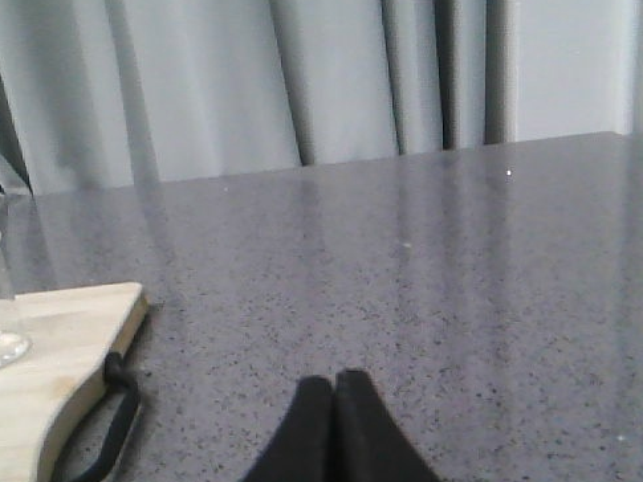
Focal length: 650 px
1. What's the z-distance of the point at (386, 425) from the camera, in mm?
93 millimetres
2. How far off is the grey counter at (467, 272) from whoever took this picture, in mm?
408 millimetres
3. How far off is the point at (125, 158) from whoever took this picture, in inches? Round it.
29 inches
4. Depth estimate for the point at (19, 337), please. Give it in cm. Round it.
33 centimetres
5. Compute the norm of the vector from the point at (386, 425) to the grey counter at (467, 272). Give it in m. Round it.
0.33 metres
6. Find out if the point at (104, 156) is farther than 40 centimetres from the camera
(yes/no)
yes
